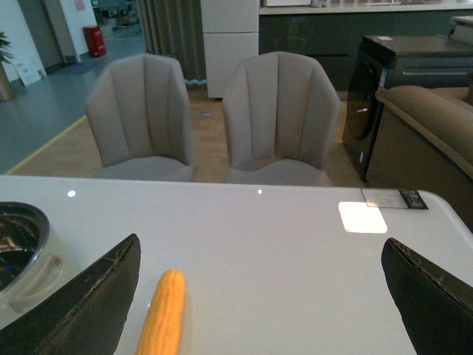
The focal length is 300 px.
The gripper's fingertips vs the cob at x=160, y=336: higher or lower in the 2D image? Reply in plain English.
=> In the 2D image, the gripper's fingertips appear higher than the cob at x=160, y=336.
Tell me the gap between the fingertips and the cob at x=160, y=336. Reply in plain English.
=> Around 13.7 inches, I'd say.
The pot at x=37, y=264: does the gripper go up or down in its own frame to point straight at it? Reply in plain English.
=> Move the gripper down.
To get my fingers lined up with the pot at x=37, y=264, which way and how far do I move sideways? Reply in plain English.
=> From here, 10.4 inches to the left.
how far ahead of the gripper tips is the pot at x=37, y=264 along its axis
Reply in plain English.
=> Roughly 7.6 inches ahead of the tips.
